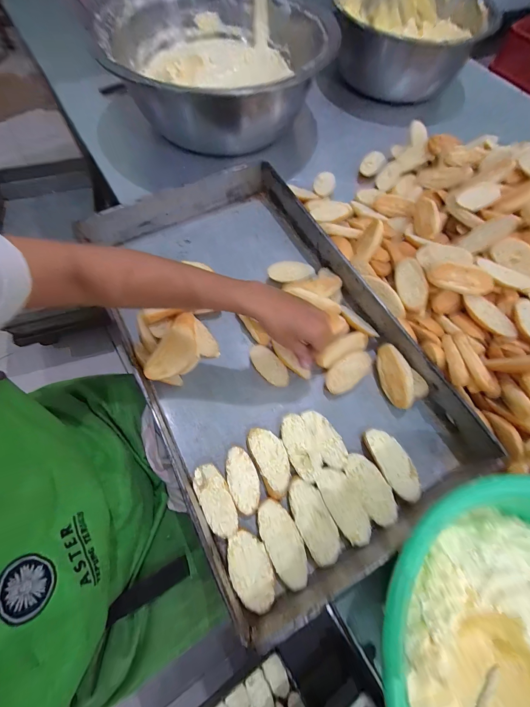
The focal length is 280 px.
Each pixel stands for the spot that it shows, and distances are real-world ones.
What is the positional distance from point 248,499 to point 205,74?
889mm

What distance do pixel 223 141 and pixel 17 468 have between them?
25.90 inches

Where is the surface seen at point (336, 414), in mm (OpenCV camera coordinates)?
(105, 90, 418)

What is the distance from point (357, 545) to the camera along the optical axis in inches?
13.43

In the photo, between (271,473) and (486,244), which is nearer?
(271,473)

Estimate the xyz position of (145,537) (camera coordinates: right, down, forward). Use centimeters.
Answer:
(-14.9, 22.9, 35.3)

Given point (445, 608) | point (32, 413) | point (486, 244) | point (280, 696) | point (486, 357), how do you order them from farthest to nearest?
1. point (280, 696)
2. point (486, 244)
3. point (486, 357)
4. point (445, 608)
5. point (32, 413)

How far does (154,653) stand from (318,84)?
116.7cm

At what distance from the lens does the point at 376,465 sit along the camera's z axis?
1.245 ft

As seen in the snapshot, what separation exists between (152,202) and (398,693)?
66.4cm

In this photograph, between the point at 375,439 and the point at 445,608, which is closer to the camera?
the point at 445,608

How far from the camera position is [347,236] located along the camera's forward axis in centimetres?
50.8

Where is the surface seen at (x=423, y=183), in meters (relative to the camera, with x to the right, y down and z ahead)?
(0.323, -0.346, 0.581)

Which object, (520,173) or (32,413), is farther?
(520,173)

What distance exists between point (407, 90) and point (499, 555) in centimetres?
102.2

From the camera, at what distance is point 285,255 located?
1.759 ft

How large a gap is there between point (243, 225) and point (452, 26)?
81.9 centimetres

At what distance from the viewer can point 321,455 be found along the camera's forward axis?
38.3cm

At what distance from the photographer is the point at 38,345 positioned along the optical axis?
1042 millimetres

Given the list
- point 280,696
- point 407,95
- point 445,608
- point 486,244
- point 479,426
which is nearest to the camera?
point 445,608

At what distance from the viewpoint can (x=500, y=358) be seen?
1.321 ft

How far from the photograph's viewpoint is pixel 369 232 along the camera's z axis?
1.551ft

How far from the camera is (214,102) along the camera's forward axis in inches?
18.86
